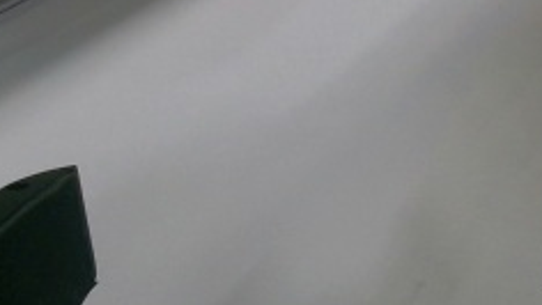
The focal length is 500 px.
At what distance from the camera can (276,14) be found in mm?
210

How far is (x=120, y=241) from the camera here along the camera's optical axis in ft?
0.481

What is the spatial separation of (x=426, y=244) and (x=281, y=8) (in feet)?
0.387

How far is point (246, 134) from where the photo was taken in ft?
0.561

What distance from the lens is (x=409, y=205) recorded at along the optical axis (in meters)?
0.152

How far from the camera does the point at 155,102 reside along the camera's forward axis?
0.181 metres

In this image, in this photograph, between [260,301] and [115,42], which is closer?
[260,301]

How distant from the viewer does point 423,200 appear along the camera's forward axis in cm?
15.3

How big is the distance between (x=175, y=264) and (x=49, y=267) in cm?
6.3

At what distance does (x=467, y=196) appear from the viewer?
0.154 meters

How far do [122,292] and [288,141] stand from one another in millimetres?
71

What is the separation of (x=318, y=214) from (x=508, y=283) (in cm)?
5.8

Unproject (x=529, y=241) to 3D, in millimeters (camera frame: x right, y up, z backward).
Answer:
(77, -27, -143)

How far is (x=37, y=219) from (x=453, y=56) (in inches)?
6.43

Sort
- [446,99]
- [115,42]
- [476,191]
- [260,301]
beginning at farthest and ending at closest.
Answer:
[115,42], [446,99], [476,191], [260,301]

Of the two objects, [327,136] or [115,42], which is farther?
[115,42]

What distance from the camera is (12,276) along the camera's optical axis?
72 millimetres

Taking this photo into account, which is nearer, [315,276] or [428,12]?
[315,276]

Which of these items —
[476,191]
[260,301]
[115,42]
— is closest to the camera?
[260,301]

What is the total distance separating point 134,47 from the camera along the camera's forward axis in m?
0.200

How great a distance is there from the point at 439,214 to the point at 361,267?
3.1 cm

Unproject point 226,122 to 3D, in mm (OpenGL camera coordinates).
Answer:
(-15, 10, -175)

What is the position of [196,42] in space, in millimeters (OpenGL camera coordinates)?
(-29, 42, -200)
